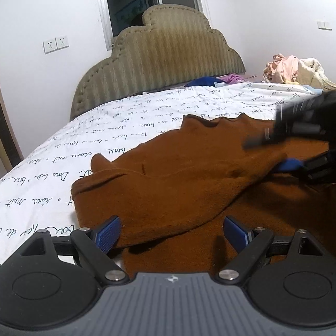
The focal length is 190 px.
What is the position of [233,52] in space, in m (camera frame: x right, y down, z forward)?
(0.737, -1.325, 1.839)

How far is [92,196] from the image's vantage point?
7.49 inches

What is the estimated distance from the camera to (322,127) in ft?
0.401

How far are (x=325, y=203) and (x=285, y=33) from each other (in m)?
2.284

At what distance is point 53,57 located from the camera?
910 mm

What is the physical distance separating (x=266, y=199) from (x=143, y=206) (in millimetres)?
128

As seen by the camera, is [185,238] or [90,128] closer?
[185,238]

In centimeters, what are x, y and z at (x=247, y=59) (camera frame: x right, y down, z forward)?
(97.4, -133.7, 197.3)

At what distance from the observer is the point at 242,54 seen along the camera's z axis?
1.975 meters

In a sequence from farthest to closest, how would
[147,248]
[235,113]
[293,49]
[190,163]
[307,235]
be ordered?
[293,49] → [235,113] → [190,163] → [147,248] → [307,235]

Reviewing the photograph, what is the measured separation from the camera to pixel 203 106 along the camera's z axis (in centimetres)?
54.7

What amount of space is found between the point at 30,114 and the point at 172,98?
906mm

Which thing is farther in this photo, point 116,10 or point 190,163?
point 116,10

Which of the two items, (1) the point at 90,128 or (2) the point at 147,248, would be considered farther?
(1) the point at 90,128

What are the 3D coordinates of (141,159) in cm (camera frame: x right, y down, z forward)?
(-4.2, -1.3, 29.6)

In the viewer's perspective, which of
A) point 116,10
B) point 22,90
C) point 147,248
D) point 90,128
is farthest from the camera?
point 116,10

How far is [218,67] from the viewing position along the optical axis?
1.756 m

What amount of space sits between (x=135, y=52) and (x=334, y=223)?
1450 mm

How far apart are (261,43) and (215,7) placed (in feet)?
2.228

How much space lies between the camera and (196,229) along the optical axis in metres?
0.169

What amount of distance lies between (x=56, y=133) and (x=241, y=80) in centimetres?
114.2

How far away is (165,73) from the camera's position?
141.1 cm

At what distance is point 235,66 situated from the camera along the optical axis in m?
1.918
